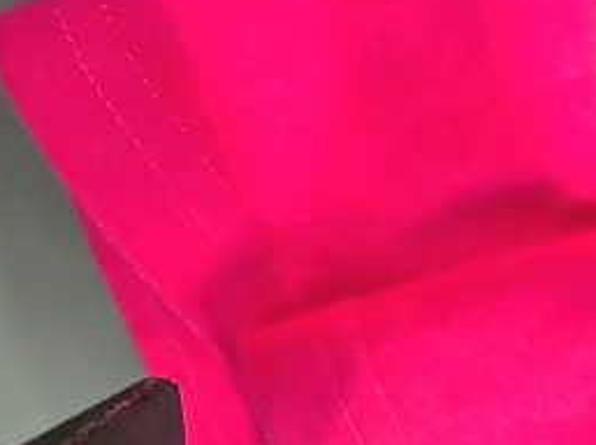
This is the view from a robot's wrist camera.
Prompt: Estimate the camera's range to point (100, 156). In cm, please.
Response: 15.1

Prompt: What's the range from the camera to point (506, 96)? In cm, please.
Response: 14.7

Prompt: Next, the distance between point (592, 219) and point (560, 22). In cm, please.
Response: 3.4

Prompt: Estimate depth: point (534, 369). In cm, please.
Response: 15.0

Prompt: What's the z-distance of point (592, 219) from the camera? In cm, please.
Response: 15.1

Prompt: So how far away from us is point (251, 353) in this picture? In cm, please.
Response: 15.7

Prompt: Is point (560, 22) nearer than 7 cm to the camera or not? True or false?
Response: false

